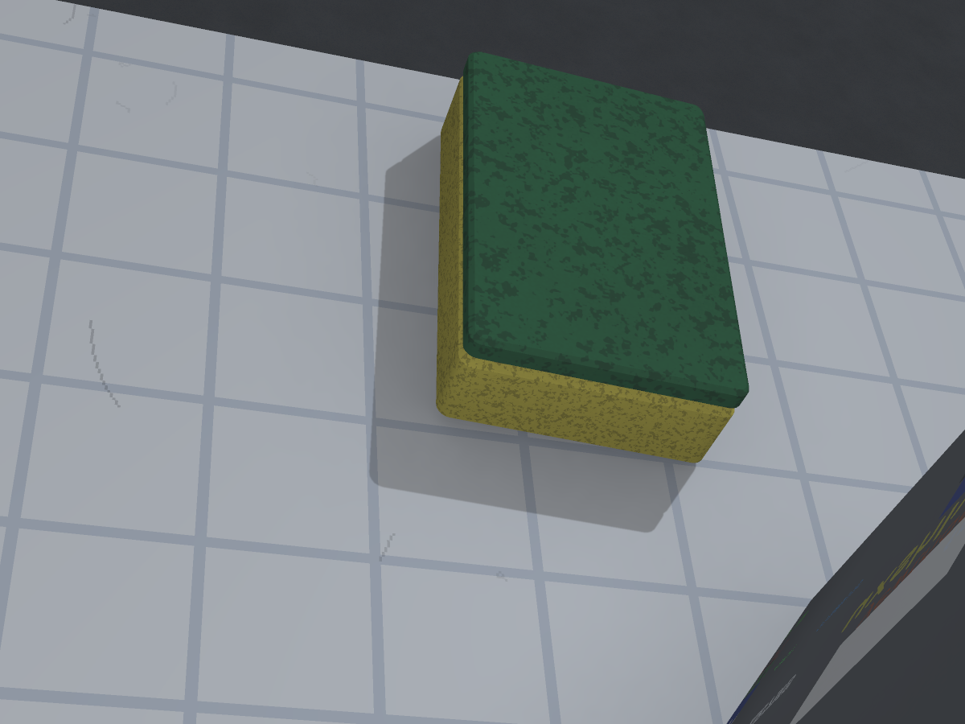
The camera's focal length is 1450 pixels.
Is distance camera to the sponge located at (x=583, y=265) smaller than 70 cm? -> Yes.
Is distance camera to the surface at (x=592, y=166) smaller than 50 cm? -> Yes.
Is distance camera to the surface at (x=470, y=65) smaller than 50 cm? -> Yes.
Is distance camera to the surface at (x=473, y=47) smaller than 86 cm? -> No.
Is distance camera to the surface at (x=642, y=355) smaller than 65 cm? -> Yes.
Is distance camera to the surface at (x=457, y=298) smaller than 50 cm? -> Yes.
Quick check: how far is the surface at (x=908, y=603) from the surface at (x=470, y=65)? -> 20.2 cm.
